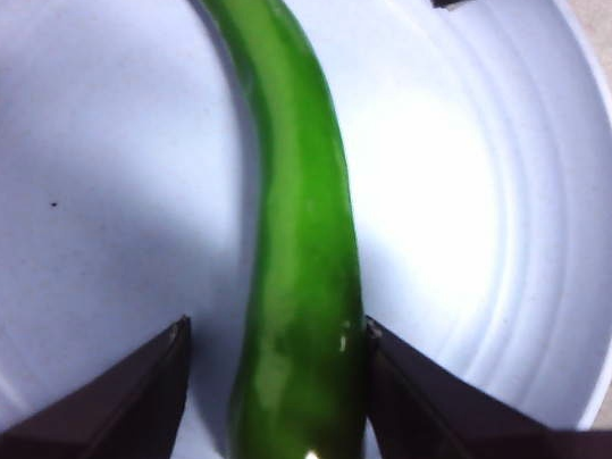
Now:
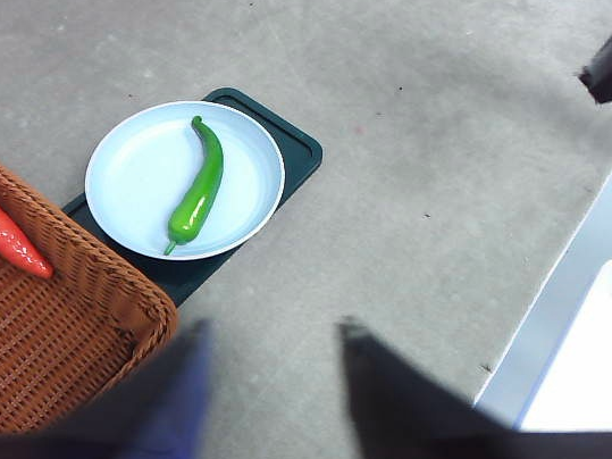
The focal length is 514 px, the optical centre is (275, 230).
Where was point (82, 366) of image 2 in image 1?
out of view
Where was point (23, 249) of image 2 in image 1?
out of view
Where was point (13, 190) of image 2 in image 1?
out of view
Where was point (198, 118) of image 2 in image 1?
out of view
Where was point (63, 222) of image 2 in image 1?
out of view
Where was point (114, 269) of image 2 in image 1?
out of view
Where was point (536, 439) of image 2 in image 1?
on the gripper
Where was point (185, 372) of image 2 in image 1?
on the gripper
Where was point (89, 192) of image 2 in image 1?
out of view
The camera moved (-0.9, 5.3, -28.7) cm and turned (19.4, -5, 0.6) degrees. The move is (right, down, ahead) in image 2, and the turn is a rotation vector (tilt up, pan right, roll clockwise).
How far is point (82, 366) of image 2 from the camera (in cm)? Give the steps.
In image 1: out of view, so can't triangulate
Depth ~ 43.7 cm
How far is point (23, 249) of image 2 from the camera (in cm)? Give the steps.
In image 1: out of view, so can't triangulate
Depth ~ 46.4 cm
